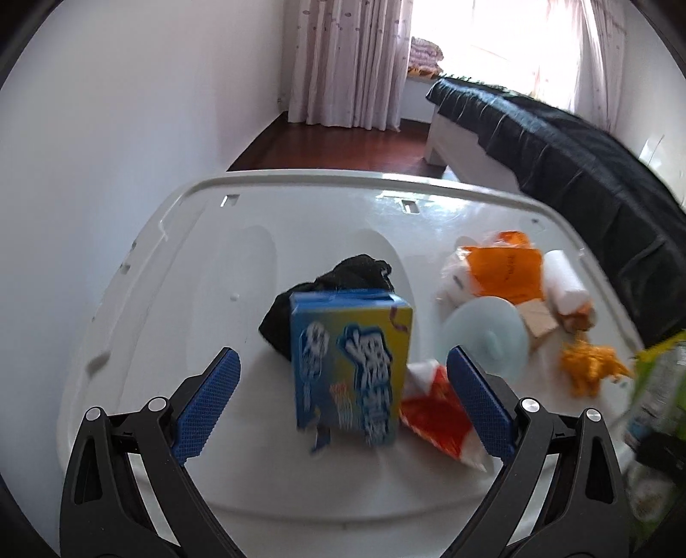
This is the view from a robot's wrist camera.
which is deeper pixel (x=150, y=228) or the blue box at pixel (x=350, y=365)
My answer is pixel (x=150, y=228).

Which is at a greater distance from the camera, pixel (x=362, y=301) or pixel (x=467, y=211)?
Pixel (x=467, y=211), by depth.

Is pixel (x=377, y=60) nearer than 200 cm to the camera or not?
Yes

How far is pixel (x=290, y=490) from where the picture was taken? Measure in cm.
Roughly 11.6 cm from the viewpoint.

